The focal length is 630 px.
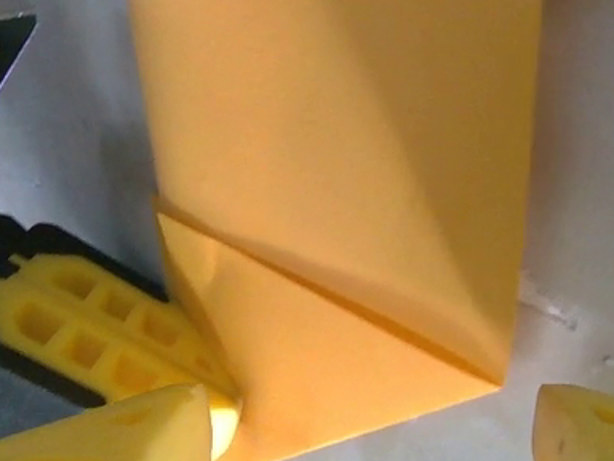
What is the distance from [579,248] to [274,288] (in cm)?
6.6

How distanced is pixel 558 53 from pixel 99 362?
11.4 centimetres

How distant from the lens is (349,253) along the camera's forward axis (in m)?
0.117

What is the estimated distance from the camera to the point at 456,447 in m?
0.121

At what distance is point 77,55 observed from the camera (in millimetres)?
176

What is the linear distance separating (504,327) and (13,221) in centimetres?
12.7

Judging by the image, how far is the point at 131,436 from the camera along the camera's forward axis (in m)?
0.078

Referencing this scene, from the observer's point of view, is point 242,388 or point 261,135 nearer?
point 261,135

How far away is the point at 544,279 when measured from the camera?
0.095 meters

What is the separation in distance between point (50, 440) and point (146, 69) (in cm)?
8.8

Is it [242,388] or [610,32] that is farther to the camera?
[242,388]

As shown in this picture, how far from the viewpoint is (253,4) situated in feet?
0.366

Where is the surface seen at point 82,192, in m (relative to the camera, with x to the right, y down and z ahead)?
(-0.069, -0.012, 0.201)

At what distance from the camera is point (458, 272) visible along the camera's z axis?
10.4cm

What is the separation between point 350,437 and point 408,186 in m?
0.060

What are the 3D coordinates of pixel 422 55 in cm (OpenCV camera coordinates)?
(1.8, -2.7, 9.4)

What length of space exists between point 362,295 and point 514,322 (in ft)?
0.097

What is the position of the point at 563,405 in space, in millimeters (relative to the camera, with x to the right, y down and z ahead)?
(33, 23, 81)

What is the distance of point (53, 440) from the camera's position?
0.078m

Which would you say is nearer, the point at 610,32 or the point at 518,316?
the point at 610,32

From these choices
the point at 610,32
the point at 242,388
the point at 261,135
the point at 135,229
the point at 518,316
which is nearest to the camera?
the point at 610,32

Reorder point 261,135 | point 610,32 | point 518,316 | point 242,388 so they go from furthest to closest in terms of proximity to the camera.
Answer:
point 242,388, point 261,135, point 518,316, point 610,32

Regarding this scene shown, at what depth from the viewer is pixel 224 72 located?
0.400 ft
